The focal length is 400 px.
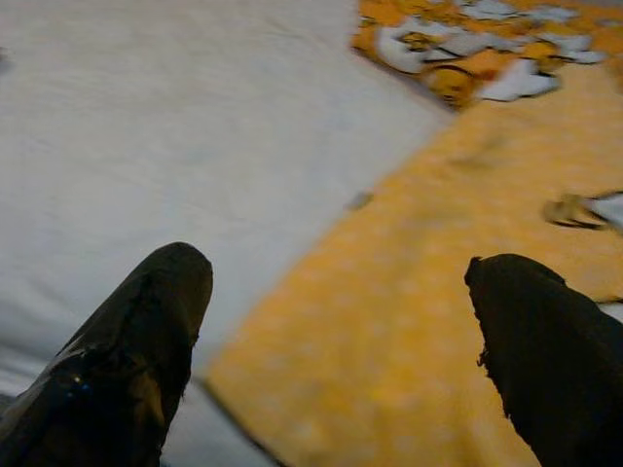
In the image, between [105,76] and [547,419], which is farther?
[105,76]

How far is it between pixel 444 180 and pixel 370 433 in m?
0.220

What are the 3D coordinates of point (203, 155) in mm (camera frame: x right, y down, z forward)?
(-113, -79, 409)

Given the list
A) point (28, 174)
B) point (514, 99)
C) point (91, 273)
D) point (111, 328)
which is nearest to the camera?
point (111, 328)

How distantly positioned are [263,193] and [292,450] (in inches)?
8.51

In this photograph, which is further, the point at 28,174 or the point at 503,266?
the point at 28,174

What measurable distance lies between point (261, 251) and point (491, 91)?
32.5 centimetres

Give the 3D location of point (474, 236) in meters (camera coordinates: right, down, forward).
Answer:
(0.130, 0.005, 0.317)

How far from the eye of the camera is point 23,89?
465 mm

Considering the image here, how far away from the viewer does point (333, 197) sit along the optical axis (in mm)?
370

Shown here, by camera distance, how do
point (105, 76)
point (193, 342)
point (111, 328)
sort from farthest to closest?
point (105, 76) → point (193, 342) → point (111, 328)

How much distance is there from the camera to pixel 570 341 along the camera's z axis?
0.067 meters

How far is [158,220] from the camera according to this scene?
0.339 m

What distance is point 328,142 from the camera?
1.467ft

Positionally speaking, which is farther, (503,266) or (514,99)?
(514,99)

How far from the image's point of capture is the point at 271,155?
1.375 ft

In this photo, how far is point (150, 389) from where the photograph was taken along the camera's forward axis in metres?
0.065

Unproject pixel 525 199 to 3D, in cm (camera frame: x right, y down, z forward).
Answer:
(18.9, -2.8, 35.1)

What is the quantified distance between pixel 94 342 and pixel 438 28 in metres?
0.868

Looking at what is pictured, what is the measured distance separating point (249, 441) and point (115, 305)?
22.4 cm

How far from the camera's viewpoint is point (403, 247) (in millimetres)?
305

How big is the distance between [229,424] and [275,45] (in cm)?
59.1

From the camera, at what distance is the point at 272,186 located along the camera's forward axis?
0.381 metres
